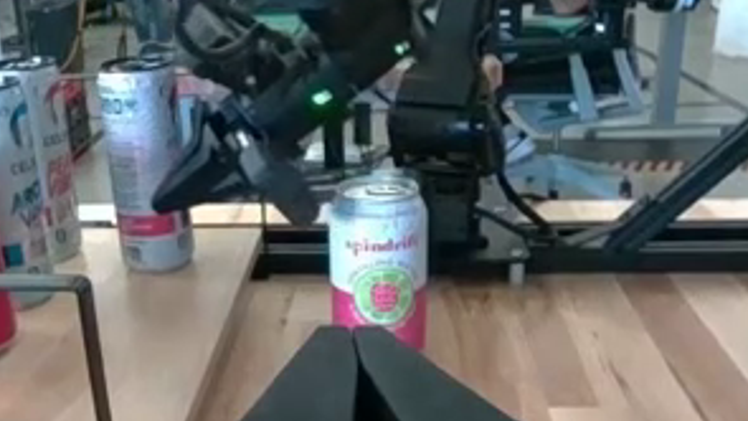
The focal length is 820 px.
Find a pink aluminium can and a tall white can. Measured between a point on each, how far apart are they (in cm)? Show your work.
Pink aluminium can: pixel (379, 206), depth ~ 52.5 cm
Tall white can: pixel (135, 79), depth ~ 56.9 cm
Difference in the image plane ~ 18.5 cm
Depth difference = 56.9 - 52.5 = 4.4 cm
Total distance = sqrt(difference in the image plane**2 + depth difference**2) = sqrt(18.5**2 + 4.4**2) = 19.0 cm
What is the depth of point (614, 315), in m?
0.623
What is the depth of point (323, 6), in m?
0.467
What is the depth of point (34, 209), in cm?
56.8
